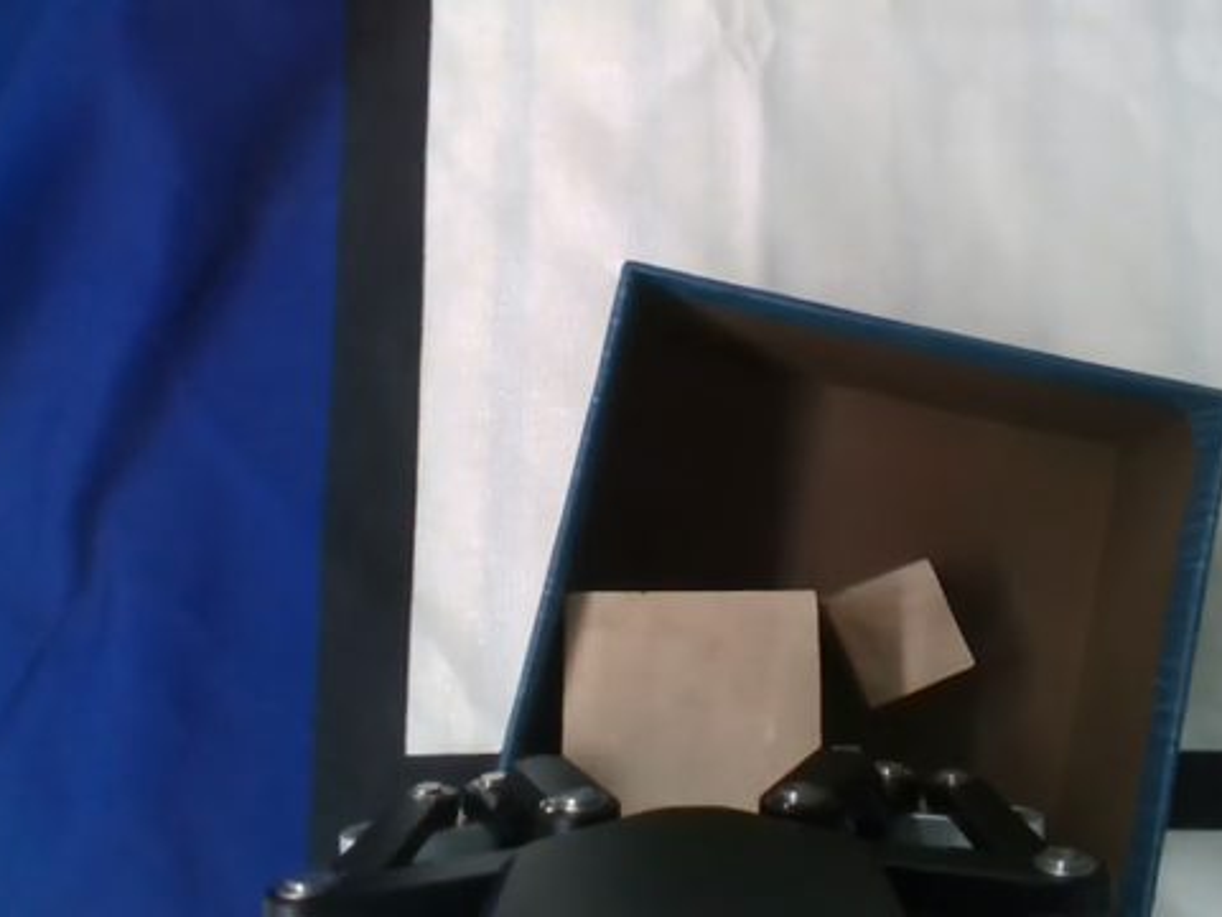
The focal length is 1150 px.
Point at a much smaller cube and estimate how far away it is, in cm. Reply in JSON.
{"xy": [902, 632], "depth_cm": 29.8}
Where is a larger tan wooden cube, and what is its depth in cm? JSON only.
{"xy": [683, 676], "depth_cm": 26.5}
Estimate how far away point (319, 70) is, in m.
0.350
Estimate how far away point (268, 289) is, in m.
0.341
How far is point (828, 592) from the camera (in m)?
0.329
